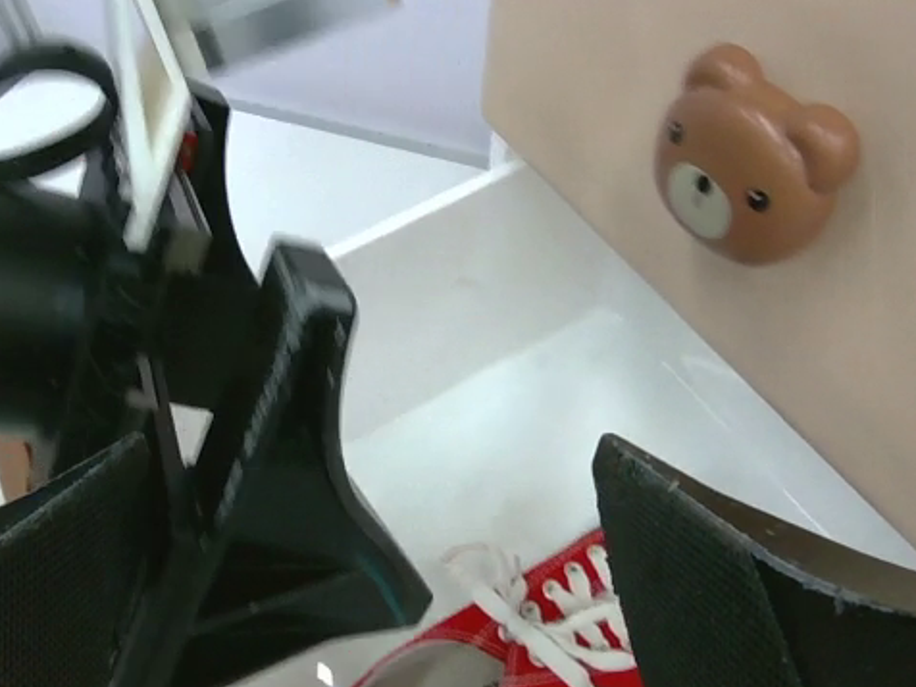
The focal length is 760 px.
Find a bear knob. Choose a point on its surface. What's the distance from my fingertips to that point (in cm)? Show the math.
Where the fingertips would meet: at (369, 453), depth: about 14.9 cm
Bear knob: at (753, 154), depth: about 18.9 cm
Forward = object depth - fingertip depth = 18.9 - 14.9 = 4.0 cm
Right of the fingertips: about 9.7 cm
Down from the fingertips: about -7.0 cm
Total distance = sqrt(forward^2 + right^2 + down^2) = sqrt(4.0^2 + 9.7^2 + (-7.0)^2) = 12.6 cm
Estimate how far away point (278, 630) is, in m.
0.169
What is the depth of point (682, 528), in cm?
10.5
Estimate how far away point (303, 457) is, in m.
0.139
